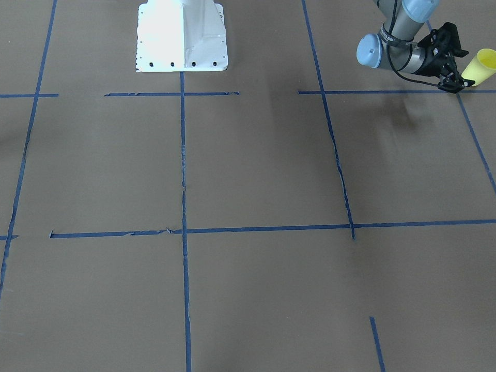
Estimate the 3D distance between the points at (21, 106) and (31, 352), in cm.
62.2
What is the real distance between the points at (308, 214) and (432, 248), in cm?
30.0
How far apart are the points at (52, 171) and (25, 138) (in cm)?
13.0
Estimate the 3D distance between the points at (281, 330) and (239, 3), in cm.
97.3
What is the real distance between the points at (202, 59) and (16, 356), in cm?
86.0
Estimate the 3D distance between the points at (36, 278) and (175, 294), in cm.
30.6
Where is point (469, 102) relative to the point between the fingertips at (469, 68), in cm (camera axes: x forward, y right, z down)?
7.7, 5.5, 7.1
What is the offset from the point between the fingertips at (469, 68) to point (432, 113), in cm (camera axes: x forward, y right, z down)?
6.6, -5.9, 10.4
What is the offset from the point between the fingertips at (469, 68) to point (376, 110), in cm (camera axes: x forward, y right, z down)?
5.9, -22.0, 9.7
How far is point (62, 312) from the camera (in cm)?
75.2
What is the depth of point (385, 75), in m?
1.056
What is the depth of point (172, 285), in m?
0.782
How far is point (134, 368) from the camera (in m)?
0.717
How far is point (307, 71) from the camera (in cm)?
105.7
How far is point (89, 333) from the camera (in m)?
0.738
